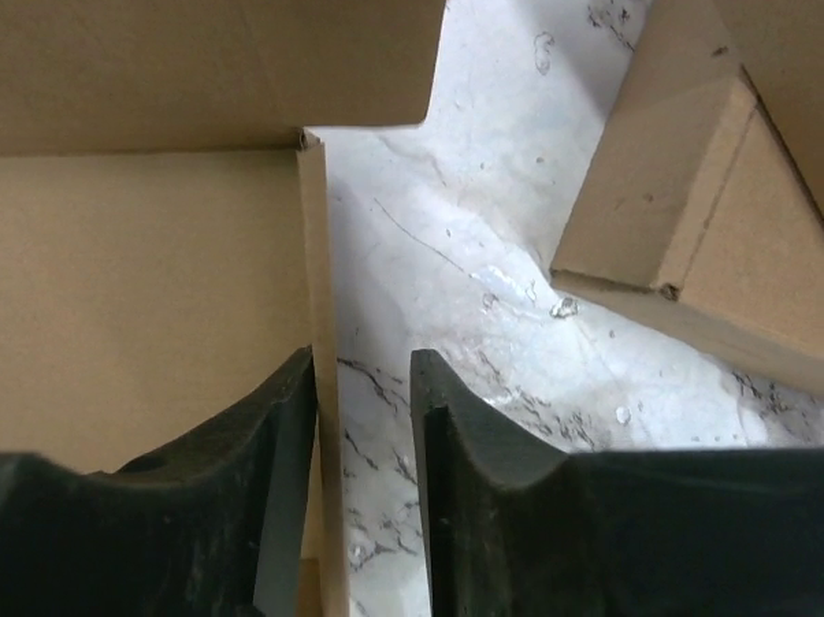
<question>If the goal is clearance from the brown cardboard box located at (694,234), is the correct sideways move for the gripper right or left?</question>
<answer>Left</answer>
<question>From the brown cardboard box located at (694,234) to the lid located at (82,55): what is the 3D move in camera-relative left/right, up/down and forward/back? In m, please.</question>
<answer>0.112 m left, then 0.027 m up, then 0.021 m back</answer>
